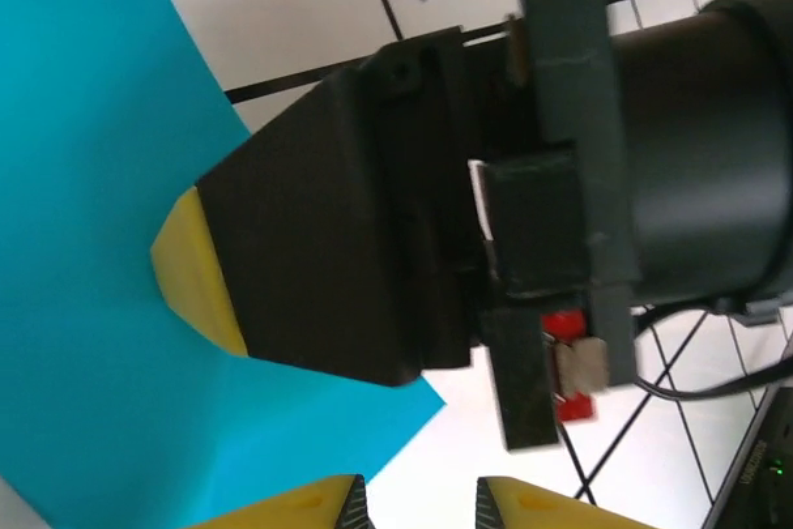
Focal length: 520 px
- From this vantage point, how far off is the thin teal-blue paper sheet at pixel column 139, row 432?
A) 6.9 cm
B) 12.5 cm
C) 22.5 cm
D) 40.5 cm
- B
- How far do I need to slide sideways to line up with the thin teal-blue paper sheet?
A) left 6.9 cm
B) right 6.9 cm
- A
